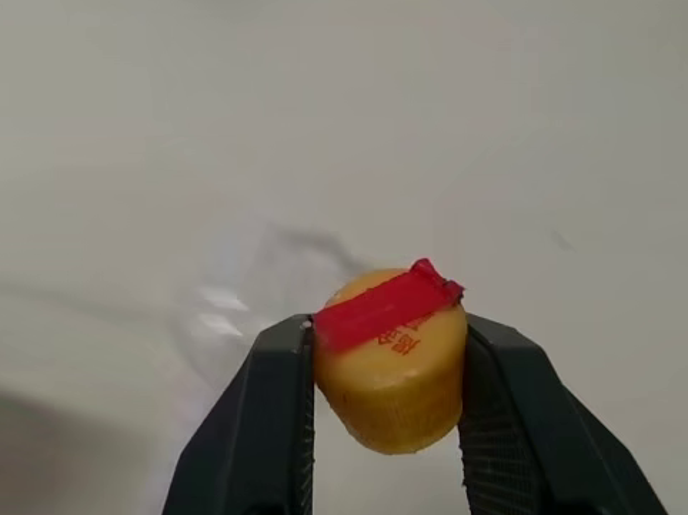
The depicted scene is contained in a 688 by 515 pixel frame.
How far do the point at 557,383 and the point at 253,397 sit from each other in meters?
0.038

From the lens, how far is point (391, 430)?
0.276ft

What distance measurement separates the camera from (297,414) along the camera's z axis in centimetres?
6.7

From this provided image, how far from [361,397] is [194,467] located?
2.8cm

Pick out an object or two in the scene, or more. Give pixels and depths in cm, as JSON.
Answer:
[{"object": "cap", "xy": [388, 358], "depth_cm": 8.2}]

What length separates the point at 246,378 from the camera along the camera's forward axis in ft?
0.235

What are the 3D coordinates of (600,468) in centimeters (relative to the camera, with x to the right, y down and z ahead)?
(2.8, 2.3, 6.2)

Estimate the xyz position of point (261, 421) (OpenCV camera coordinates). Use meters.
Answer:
(-0.010, 0.020, 0.066)

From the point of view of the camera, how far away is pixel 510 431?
68 millimetres

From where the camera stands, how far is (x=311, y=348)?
8.5cm

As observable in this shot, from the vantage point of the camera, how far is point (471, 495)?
3.23 inches

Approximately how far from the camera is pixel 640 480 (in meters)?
0.062

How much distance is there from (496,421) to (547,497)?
0.045 feet

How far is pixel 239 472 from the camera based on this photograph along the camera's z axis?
6.0cm
